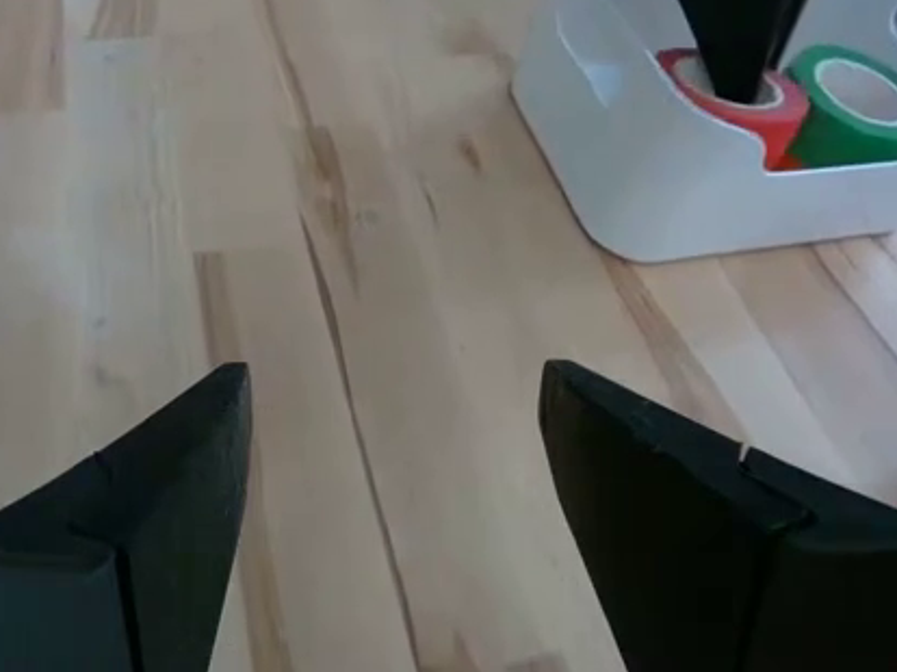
1. Assuming grippers parked at each side edge of the image and the closer one picks things up, will the right gripper pick up the white bin at column 677, row 196?
yes
2. Want the white bin at column 677, row 196 closer to the image centre? Push it from which side, left or right?
right
3. From the camera's view, which way, right or left, would the gripper need to slide to meet the green tape roll at column 867, row 122?
right
